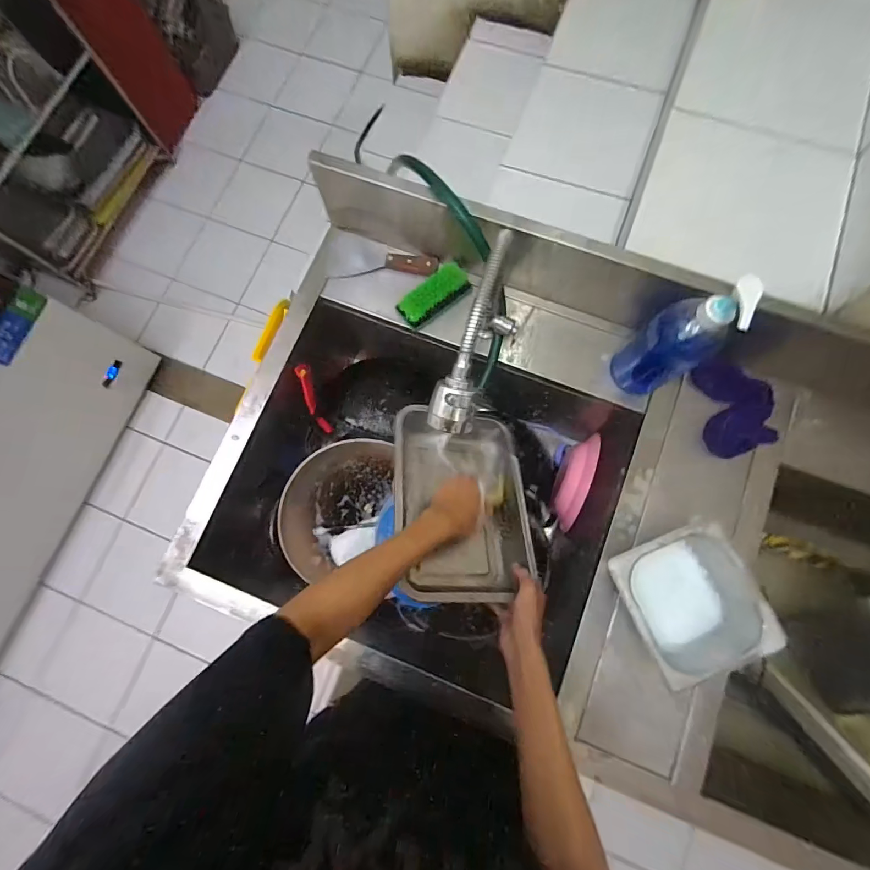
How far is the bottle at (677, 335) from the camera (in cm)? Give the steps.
Edges: (613, 382), (762, 283)
Physical size ≈ 24.8 cm
Size in pixels = √((762 - 613)² + (382 - 283)²) = 179 px
Focal length ≈ 400 px
Depth = focal length · physical size / size in pixels = 400 · 24.8 / 179 = 55.4 cm
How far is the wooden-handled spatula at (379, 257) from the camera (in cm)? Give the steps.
Edges: (325, 259), (438, 259)
Physical size ≈ 20.5 cm
Size in pixels = 438 - 325 = 113 px
Depth = focal length · physical size / size in pixels = 400 · 20.5 / 113 = 72.6 cm
